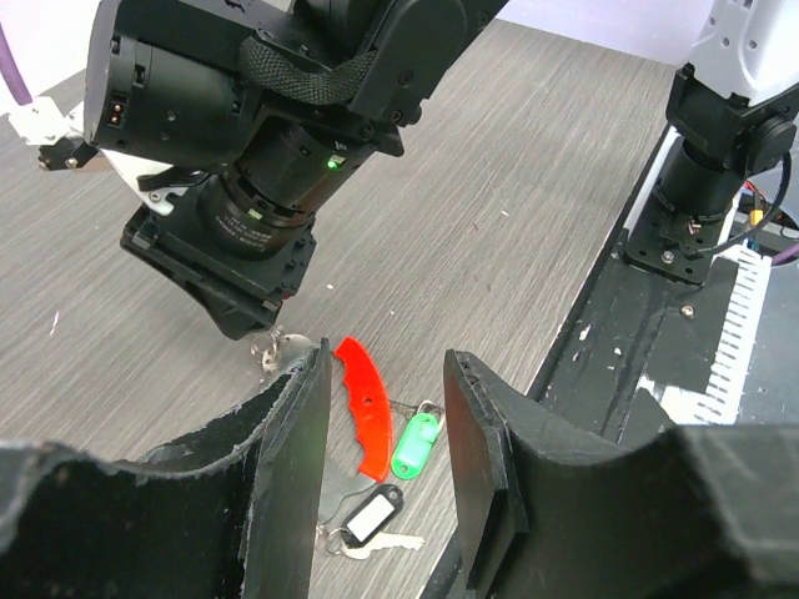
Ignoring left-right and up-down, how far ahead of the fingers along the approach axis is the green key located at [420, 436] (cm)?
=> 6.8
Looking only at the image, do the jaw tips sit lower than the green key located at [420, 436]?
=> no
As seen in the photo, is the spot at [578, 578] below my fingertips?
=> yes
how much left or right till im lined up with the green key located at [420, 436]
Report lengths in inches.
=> 0.7 to the right
